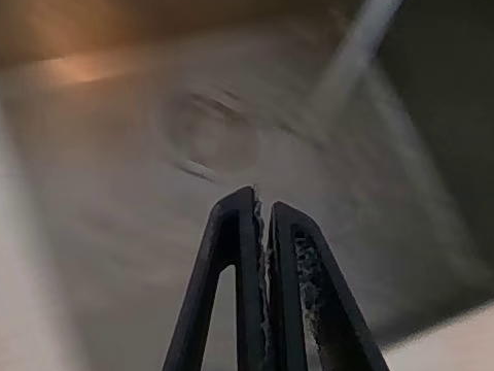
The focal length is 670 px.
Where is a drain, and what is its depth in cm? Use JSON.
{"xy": [211, 134], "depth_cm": 73.8}
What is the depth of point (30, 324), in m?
0.404
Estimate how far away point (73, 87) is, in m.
0.695
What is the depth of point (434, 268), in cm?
75.1
